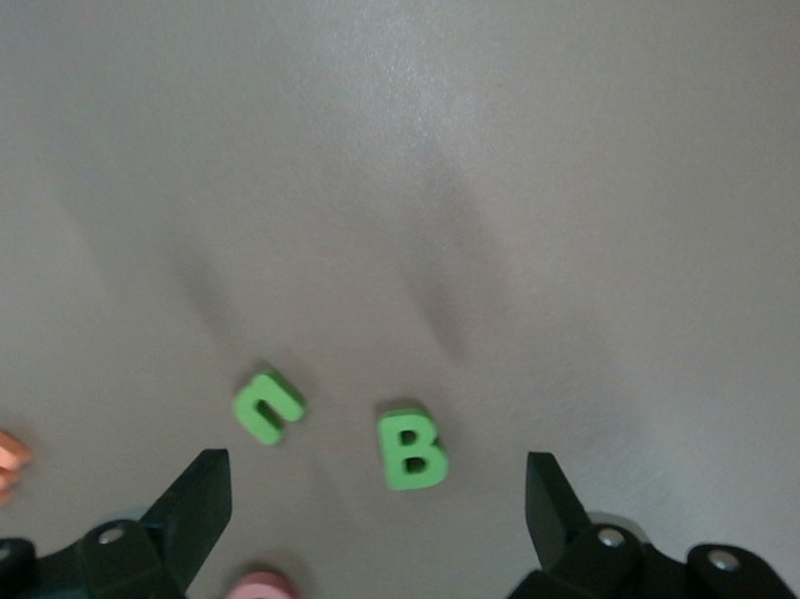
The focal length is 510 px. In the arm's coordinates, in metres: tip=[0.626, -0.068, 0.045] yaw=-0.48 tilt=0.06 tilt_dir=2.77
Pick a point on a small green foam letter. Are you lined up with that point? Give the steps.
Small green foam letter: at (415, 463)
Where the gripper would land: (390, 434)
Offset right in the image ≈ 0.010 m
Offset up in the image ≈ -0.015 m
Image right, in the arm's axes = (cos(yaw), sin(yaw)) = (cos(-0.48), sin(-0.48)) = (0.887, -0.462)
Image up, in the arm's axes = (-sin(yaw), cos(yaw)) = (0.462, 0.887)
Move = offset right × image right + offset up × image up = 0.010 × (0.887, -0.462) + (-0.015) × (0.462, 0.887) = (0.002, -0.018) m
Target = tip + move = (0.626, -0.068) + (0.002, -0.018) = (0.628, -0.086) m
Distance to move = √(0.002² + (-0.018)²) = 0.018 m
Lined up (within 0.02 m)? 0.018 < 0.02, so yes
